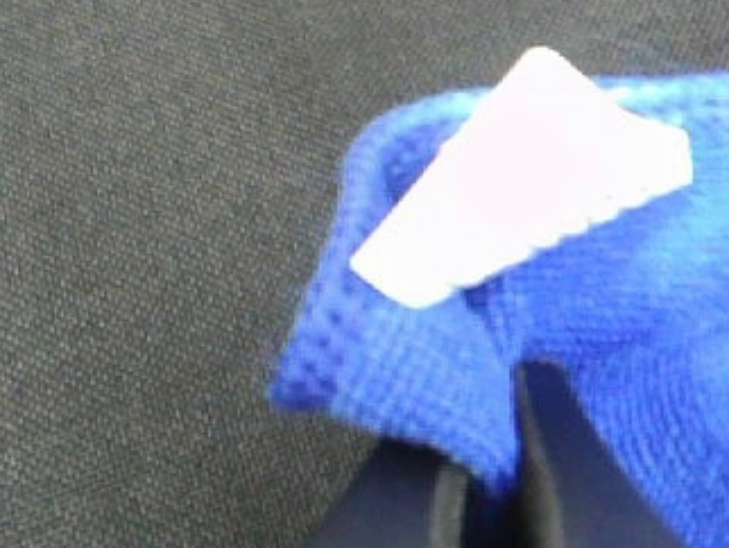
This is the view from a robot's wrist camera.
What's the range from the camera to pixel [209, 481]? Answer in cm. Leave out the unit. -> 24.4
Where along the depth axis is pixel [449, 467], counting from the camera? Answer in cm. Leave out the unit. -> 9.5
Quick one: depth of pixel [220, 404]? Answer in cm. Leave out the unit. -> 25.0
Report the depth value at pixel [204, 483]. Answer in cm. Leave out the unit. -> 24.4
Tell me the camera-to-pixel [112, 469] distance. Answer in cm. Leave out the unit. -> 25.0
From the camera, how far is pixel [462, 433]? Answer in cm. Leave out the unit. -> 9.8
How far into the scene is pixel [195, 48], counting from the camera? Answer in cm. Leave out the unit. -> 28.1
